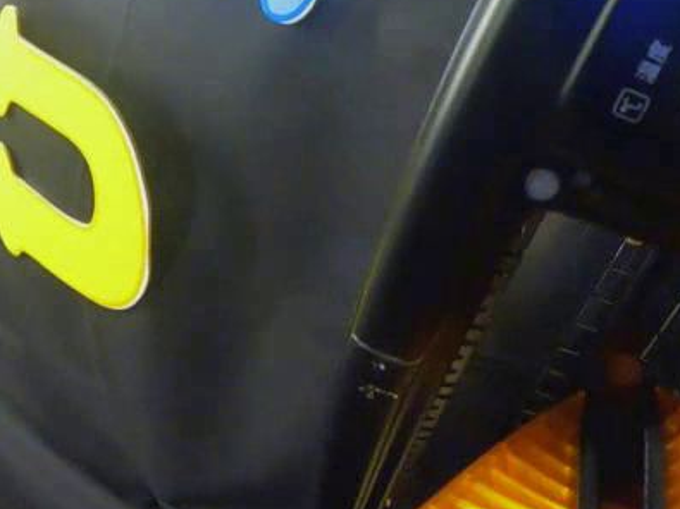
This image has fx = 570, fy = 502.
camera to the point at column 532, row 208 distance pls Measured from the camera, the point at column 532, row 208 is 80 mm away.
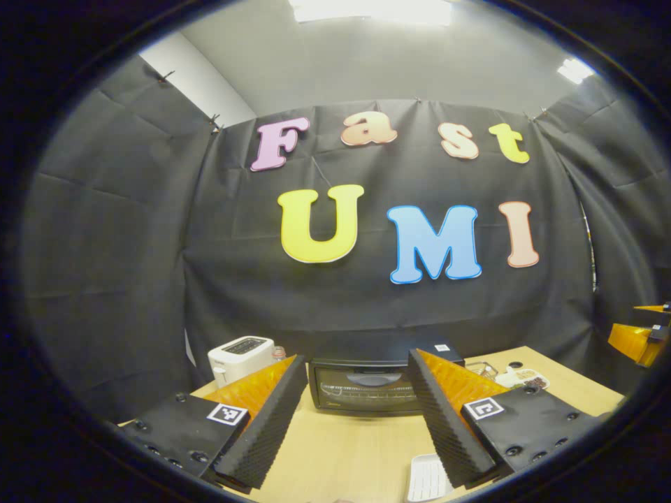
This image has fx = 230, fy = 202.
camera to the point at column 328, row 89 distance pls Measured from the camera, the point at column 328, row 89 is 1698 mm away.
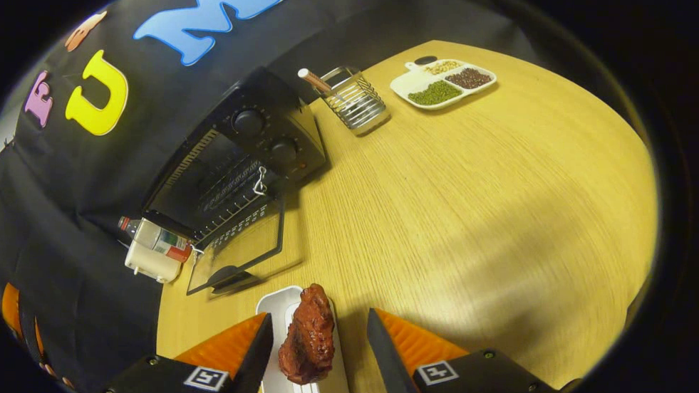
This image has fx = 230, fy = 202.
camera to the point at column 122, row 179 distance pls Measured from the camera, the point at column 122, row 179 is 509 mm away.
